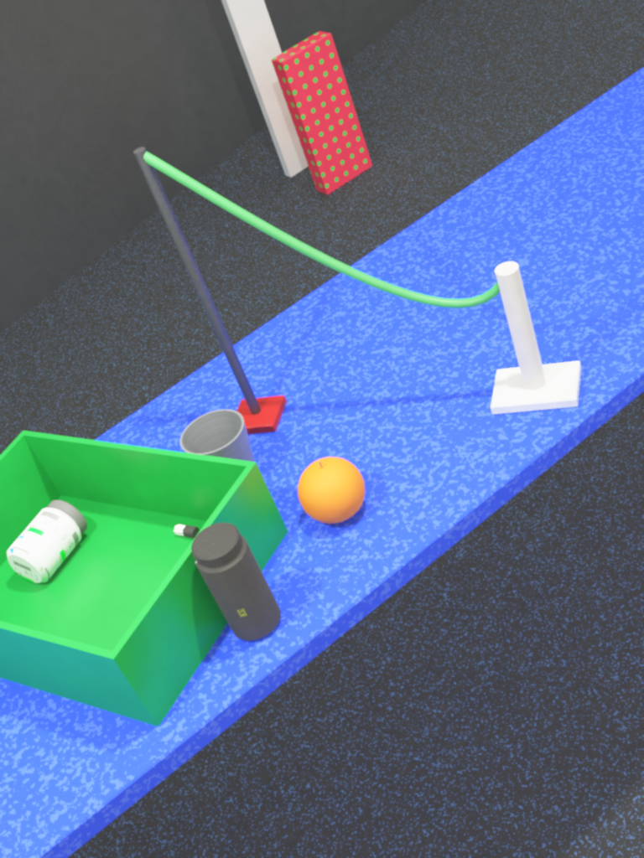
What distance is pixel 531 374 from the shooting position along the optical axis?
4.739ft

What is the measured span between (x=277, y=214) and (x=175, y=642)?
2.97m

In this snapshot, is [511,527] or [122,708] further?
[511,527]

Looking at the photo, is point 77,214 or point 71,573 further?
point 77,214

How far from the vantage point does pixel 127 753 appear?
122.9 centimetres

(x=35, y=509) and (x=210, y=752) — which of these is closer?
(x=35, y=509)

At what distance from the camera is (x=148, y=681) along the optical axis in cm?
122.2

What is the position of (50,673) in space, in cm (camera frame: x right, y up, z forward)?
(-30.8, -27.8, 128.8)

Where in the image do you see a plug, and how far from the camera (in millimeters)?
(186, 530), 1459 millimeters

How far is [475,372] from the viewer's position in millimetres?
1552

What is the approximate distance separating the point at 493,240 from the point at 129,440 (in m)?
0.65

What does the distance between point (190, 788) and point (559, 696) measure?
0.75 metres

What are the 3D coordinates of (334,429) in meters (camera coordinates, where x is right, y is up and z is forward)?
(0.018, -0.001, 1.551)

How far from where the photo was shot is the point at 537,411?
4.755 feet

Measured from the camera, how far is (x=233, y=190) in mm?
4320

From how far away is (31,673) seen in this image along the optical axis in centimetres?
131.8

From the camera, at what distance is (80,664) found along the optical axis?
48.27 inches

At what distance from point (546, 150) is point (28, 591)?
3.765ft
